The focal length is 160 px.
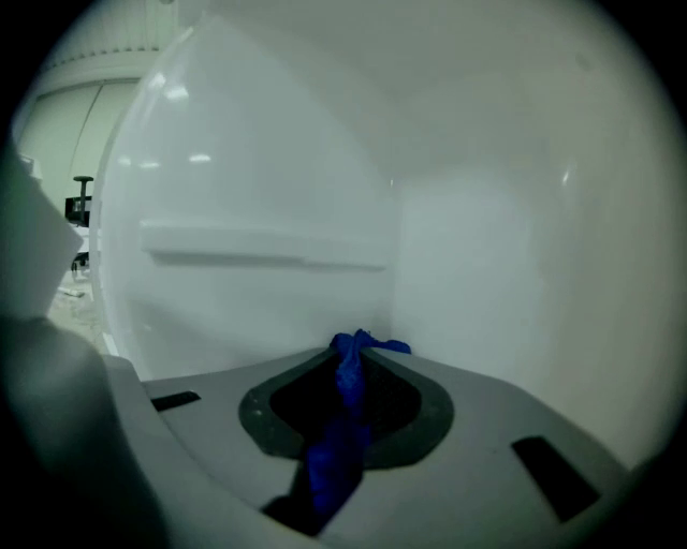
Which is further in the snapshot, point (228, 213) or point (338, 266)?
point (338, 266)

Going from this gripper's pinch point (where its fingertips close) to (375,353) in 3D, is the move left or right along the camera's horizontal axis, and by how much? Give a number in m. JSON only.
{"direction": "right", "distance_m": 0.025}

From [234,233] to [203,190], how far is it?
0.078 feet

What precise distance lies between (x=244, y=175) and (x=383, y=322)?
14.8cm

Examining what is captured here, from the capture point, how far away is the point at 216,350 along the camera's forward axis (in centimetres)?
6.3

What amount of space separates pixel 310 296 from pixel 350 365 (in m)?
0.053

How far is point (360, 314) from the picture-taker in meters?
0.125

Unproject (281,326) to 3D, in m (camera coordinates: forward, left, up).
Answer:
(0.086, 0.037, -0.031)

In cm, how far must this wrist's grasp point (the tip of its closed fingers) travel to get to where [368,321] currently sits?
3.7

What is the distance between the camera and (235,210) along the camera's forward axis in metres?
0.064

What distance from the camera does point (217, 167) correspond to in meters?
0.054

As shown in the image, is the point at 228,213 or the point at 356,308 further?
the point at 356,308

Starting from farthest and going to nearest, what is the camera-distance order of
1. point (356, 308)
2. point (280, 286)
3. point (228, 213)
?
point (356, 308)
point (280, 286)
point (228, 213)

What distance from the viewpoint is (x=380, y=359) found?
87 mm

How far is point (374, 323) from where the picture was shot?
0.135 meters

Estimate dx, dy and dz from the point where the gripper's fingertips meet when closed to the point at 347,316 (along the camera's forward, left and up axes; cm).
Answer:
(1.0, -0.8, 2.0)

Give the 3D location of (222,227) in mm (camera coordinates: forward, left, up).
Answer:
(61, 55, 20)

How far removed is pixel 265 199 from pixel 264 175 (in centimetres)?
1.3

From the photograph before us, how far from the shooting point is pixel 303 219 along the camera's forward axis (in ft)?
0.286

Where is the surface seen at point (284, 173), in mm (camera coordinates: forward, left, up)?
(76, 33, 53)

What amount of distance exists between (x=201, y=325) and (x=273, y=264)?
4.8 centimetres

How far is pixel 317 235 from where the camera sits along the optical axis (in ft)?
0.308

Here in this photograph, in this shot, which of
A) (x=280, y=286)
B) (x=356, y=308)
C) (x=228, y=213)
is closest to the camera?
(x=228, y=213)

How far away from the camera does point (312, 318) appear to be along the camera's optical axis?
99 mm

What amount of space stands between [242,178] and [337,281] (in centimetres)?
8.1
